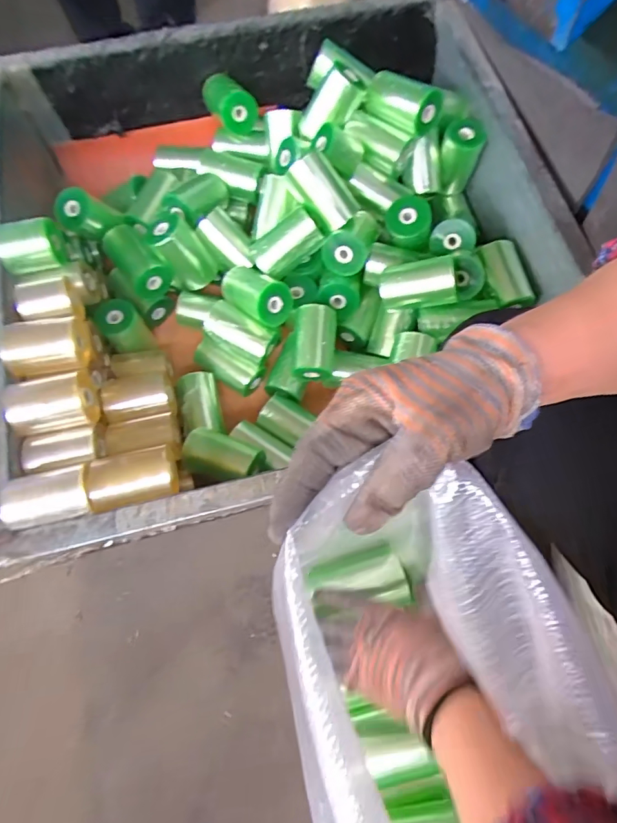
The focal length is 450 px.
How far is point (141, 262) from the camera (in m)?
0.706
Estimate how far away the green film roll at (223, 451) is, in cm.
63.5
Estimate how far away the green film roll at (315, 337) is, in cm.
68.9
